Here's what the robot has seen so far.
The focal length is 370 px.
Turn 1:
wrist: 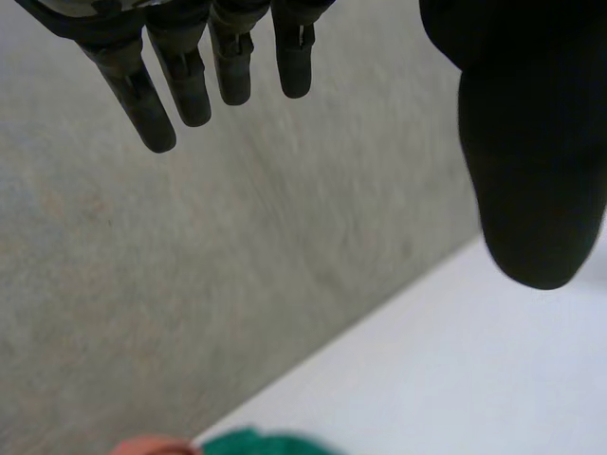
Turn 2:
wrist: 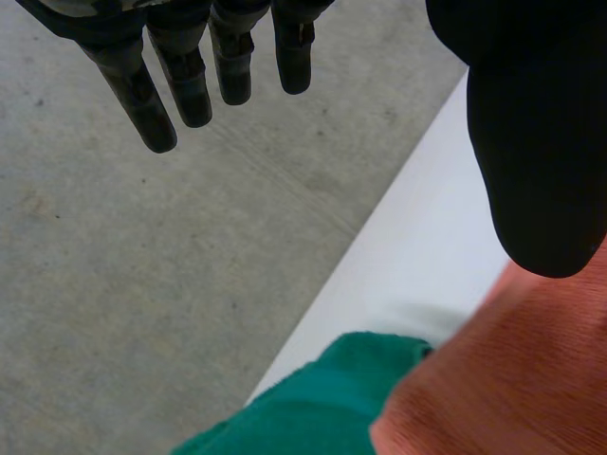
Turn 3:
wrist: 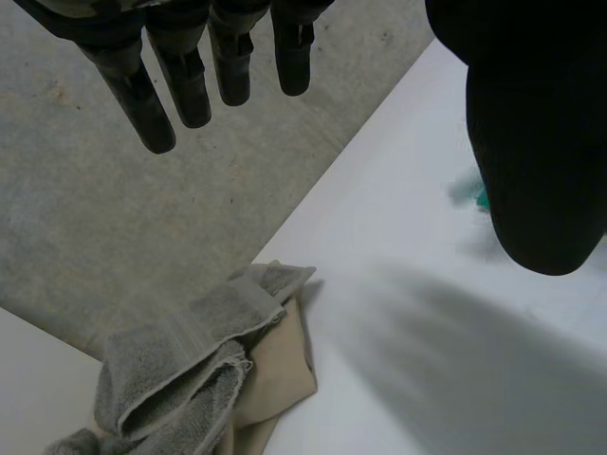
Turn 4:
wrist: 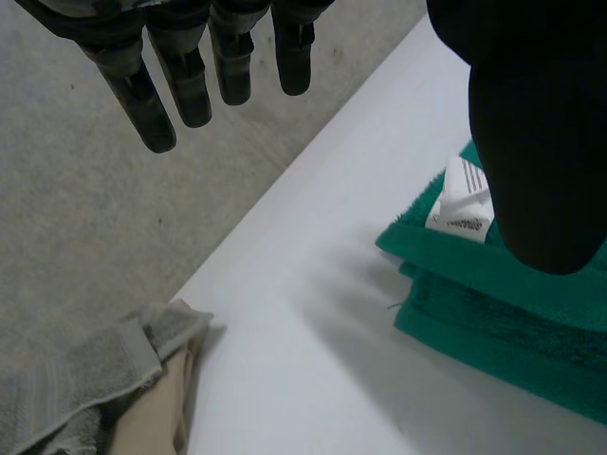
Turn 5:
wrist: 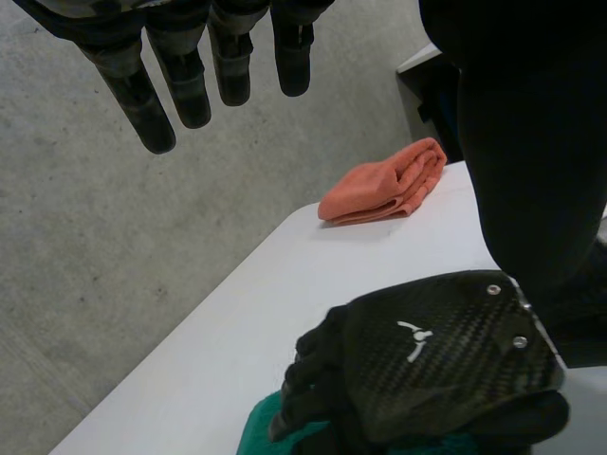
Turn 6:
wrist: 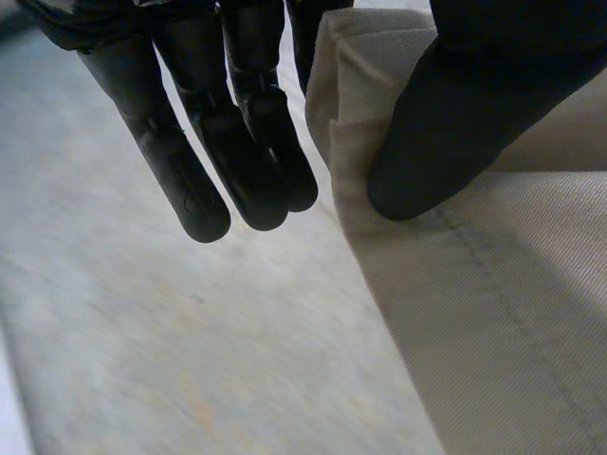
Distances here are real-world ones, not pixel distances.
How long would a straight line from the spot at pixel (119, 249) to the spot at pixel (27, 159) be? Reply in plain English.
Best guess: 14.8 inches.
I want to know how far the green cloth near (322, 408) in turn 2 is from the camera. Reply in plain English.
11.3 inches, roughly.
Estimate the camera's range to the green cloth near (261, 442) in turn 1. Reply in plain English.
I'd estimate 15.3 inches.
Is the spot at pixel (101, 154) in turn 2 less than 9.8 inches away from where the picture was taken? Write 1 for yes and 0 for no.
0
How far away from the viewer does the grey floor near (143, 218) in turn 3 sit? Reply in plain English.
Roughly 24.7 inches from the viewpoint.
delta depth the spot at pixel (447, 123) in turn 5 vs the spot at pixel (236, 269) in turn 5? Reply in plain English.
Looks like 36.7 inches.
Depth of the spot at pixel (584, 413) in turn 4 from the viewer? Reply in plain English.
The camera is 4.5 inches from the spot at pixel (584, 413) in turn 4.
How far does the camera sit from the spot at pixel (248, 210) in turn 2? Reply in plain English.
23.0 inches.
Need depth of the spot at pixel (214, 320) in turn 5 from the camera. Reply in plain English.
25.9 inches or so.
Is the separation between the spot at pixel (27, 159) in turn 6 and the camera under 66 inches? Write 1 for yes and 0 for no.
1
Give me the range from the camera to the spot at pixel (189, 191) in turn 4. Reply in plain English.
About 24.2 inches.
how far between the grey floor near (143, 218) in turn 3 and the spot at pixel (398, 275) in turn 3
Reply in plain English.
My estimate is 18.6 inches.
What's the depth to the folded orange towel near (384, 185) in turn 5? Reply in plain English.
Around 24.5 inches.
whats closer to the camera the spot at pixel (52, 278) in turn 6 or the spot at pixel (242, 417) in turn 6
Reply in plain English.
The spot at pixel (242, 417) in turn 6 is nearer.
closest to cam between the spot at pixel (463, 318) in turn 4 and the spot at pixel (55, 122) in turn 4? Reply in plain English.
Looks like the spot at pixel (463, 318) in turn 4.
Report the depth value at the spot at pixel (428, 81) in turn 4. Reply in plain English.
The camera is 16.4 inches from the spot at pixel (428, 81) in turn 4.
